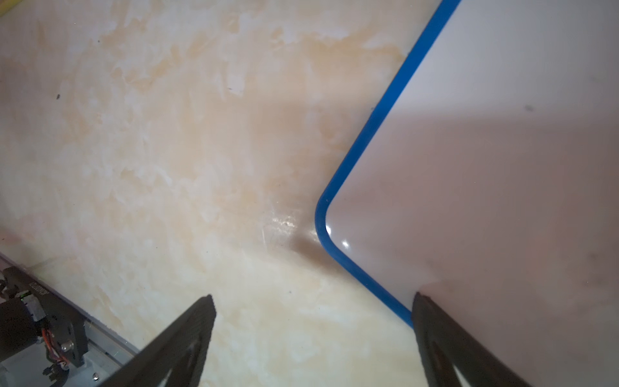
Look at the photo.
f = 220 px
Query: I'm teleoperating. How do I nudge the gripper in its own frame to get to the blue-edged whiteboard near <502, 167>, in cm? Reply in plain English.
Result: In the end effector's own frame, reaching the blue-edged whiteboard near <502, 167> takes a move of 7.3 centimetres right, 5.8 centimetres up and 1.5 centimetres forward.
